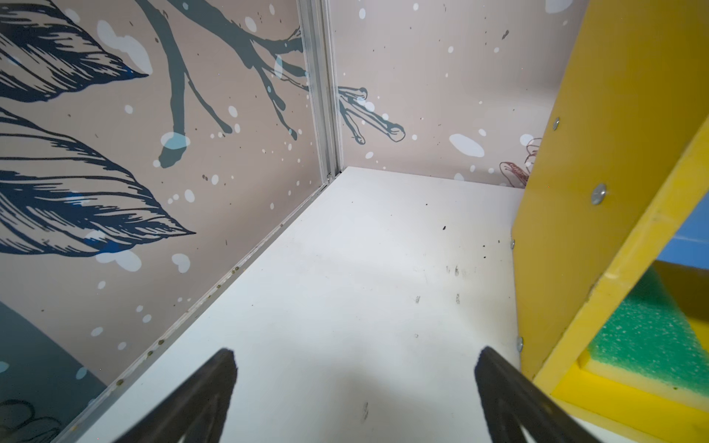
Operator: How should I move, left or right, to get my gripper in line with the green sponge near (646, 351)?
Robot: Right
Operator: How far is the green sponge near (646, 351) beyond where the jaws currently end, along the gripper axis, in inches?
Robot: 2.0 inches
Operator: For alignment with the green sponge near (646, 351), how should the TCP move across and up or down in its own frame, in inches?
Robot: 7.9 inches to the right, then 2.6 inches down
